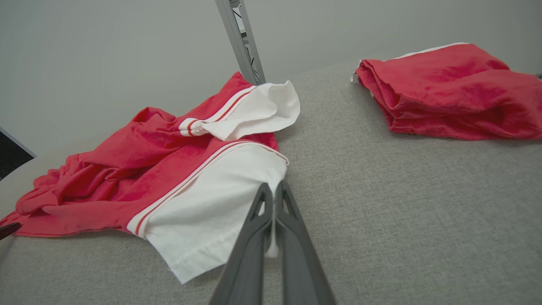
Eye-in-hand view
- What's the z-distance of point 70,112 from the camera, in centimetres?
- 73.8 centimetres
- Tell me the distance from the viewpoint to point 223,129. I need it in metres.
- 0.199 metres
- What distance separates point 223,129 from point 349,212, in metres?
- 0.130 metres
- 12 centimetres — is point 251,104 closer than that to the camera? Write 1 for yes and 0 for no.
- 0
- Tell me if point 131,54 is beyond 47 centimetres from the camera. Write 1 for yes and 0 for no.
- 1
